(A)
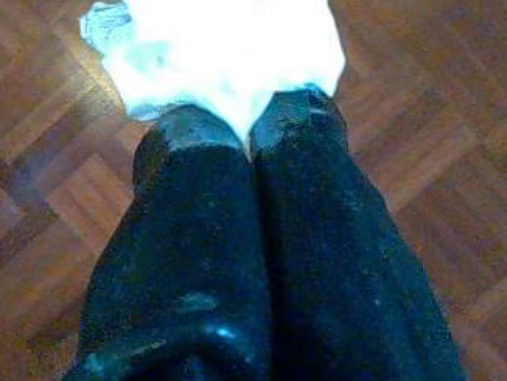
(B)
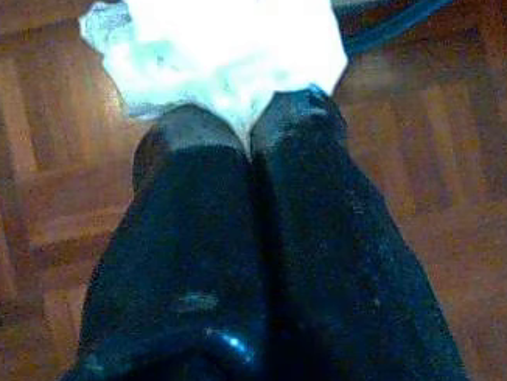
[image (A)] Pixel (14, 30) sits 24 inches from the camera.
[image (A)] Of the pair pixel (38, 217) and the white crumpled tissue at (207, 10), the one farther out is pixel (38, 217).
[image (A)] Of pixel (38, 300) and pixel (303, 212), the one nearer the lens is pixel (303, 212).
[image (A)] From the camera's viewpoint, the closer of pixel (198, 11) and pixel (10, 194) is pixel (198, 11).
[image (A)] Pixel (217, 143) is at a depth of 3 inches.
